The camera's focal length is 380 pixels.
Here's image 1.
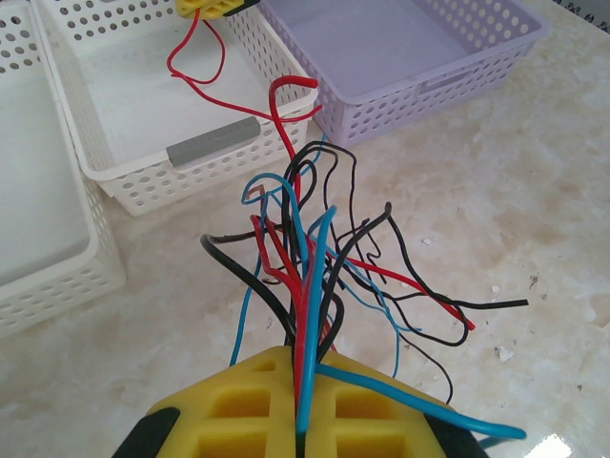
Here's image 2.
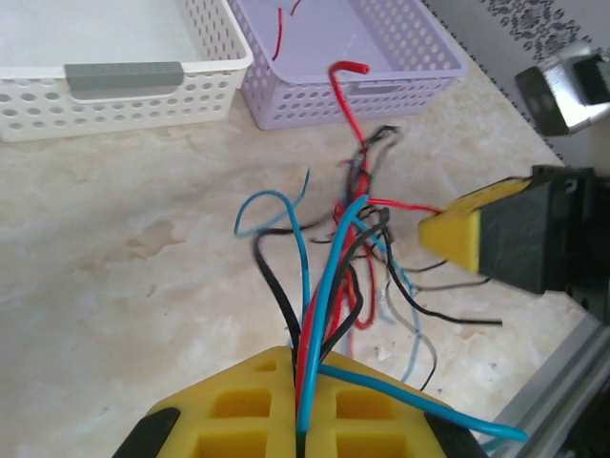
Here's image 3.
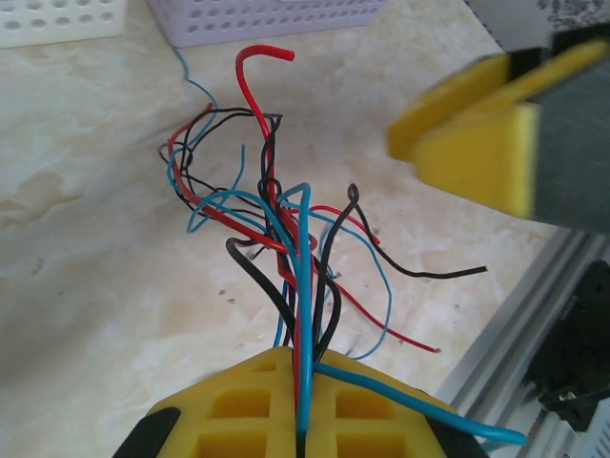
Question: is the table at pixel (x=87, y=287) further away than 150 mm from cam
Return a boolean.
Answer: True

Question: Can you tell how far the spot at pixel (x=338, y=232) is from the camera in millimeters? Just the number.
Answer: 311

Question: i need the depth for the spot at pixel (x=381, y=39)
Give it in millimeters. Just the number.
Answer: 424

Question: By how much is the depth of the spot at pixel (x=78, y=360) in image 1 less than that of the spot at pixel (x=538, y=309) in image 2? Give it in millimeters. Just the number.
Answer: 109

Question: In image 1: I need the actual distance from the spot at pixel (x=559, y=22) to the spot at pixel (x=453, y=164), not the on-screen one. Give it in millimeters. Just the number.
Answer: 326

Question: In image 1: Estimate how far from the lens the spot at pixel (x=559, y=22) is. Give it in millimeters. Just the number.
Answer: 526

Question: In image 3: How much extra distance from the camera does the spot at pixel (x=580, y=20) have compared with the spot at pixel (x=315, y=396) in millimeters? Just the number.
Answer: 441

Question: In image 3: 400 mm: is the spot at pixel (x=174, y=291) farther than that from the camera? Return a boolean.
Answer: False

